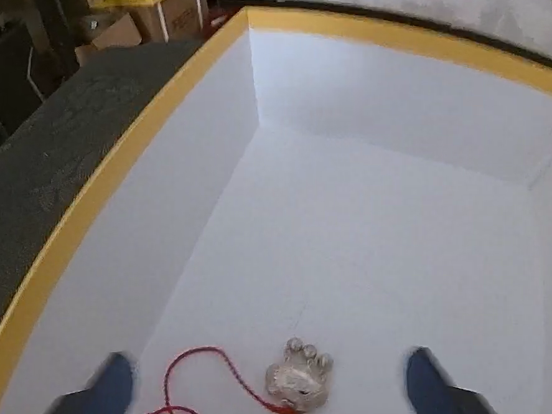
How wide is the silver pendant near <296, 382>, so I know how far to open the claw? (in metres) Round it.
0.03 m
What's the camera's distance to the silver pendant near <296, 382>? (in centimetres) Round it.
19 cm
